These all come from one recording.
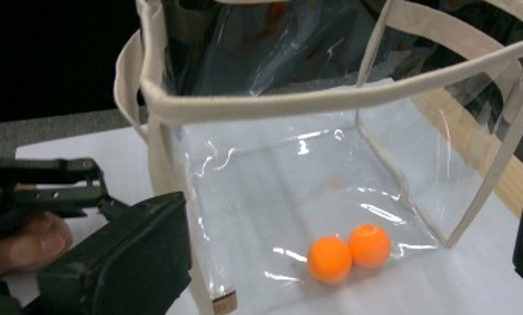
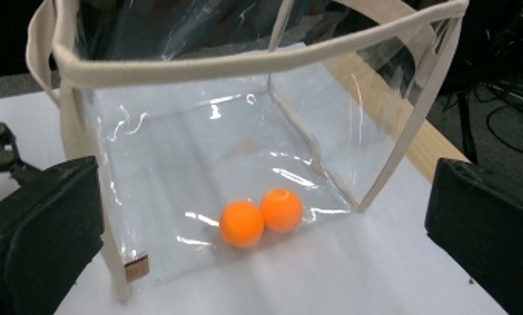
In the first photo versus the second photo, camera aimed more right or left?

Left.

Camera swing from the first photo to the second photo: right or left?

Right.

